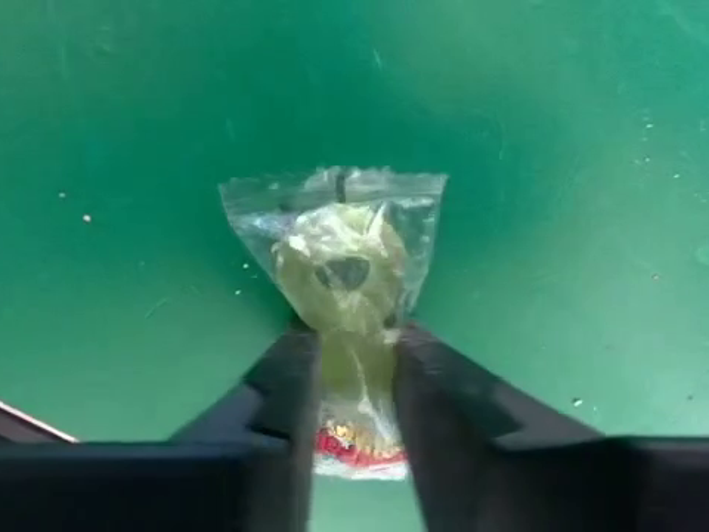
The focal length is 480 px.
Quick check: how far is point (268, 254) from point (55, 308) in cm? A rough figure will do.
Estimated: 4 centimetres.
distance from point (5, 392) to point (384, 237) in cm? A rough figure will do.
Just about 9 centimetres.
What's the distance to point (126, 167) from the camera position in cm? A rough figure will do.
Roughly 8 centimetres from the viewpoint.
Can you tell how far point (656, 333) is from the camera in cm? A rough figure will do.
The camera is 11 centimetres from point (656, 333).
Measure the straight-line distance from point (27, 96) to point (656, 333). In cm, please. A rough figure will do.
~13 centimetres
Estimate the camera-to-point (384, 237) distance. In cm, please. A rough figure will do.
Close to 9 centimetres.
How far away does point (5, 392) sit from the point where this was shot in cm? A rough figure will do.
Roughly 10 centimetres.
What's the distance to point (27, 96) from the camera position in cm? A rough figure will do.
7 centimetres from the camera.
